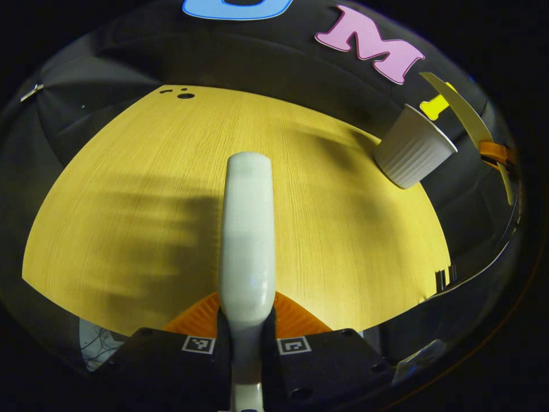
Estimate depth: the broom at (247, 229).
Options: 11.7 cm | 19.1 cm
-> 11.7 cm
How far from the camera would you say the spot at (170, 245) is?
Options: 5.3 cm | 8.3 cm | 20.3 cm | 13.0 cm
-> 20.3 cm
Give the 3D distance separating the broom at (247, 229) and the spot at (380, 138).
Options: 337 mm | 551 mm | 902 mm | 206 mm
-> 902 mm
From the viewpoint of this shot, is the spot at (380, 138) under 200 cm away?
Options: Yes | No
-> Yes
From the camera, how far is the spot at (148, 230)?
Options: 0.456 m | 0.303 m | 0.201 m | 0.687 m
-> 0.201 m
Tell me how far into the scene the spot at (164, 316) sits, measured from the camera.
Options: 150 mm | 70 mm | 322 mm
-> 150 mm
